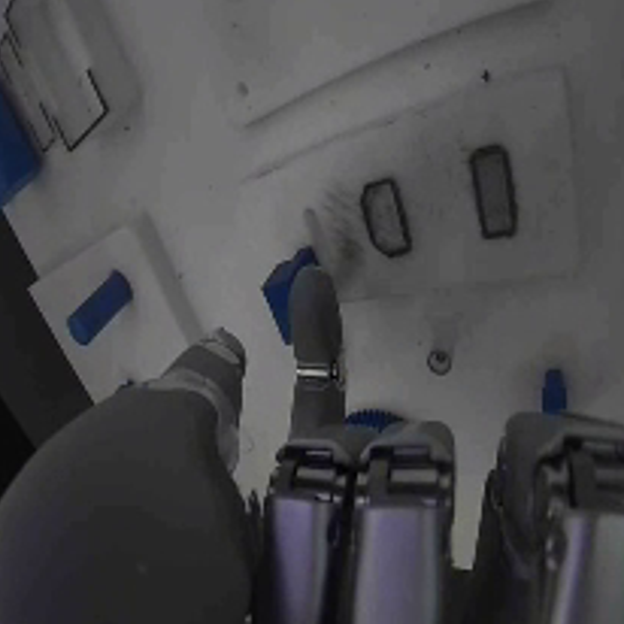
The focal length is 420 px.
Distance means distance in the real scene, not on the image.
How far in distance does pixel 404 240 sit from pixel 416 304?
2.9 centimetres

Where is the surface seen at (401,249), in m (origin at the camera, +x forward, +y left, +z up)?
(0.148, -0.032, 0.018)

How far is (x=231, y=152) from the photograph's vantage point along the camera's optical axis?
0.549 feet

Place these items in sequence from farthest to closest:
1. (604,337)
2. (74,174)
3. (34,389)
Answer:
(34,389) → (74,174) → (604,337)

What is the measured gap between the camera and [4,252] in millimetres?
314

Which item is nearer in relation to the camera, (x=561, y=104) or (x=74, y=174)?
(x=561, y=104)

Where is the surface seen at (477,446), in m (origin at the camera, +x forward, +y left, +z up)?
(0.185, -0.080, -0.049)

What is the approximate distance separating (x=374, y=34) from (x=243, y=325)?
134 mm

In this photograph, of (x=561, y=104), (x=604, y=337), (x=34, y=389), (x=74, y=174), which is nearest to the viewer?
(x=561, y=104)

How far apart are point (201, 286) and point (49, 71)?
0.385 feet

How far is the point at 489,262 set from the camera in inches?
5.39

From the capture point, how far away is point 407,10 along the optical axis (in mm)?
111

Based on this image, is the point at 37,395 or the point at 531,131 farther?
the point at 37,395

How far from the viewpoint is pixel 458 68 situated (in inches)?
4.72

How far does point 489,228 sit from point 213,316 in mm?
145

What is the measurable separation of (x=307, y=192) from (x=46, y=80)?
0.442 ft

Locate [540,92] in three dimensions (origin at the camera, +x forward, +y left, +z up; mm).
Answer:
(106, -67, 52)

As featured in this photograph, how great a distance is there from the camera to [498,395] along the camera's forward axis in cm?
16.8

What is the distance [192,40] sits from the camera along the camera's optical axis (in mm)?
148

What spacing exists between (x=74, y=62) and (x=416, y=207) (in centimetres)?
15.0

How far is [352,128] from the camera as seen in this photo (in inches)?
5.62

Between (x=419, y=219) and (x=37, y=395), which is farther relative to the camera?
(x=37, y=395)

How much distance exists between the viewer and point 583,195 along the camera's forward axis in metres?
0.119
